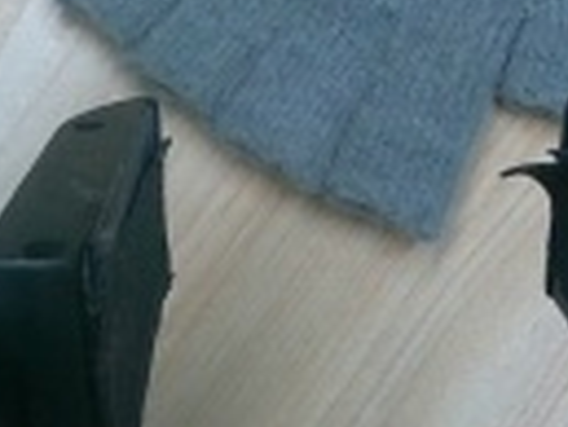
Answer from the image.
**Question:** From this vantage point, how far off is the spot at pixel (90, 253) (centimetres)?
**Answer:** ~8.0 cm.

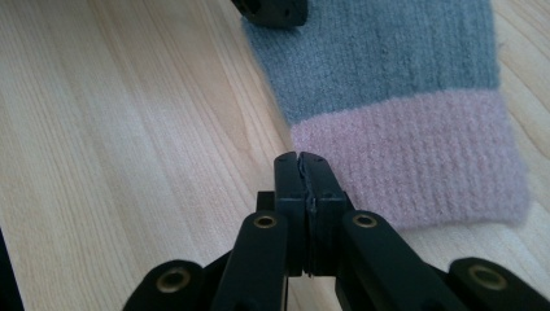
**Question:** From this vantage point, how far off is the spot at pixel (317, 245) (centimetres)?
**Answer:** ~7.5 cm.

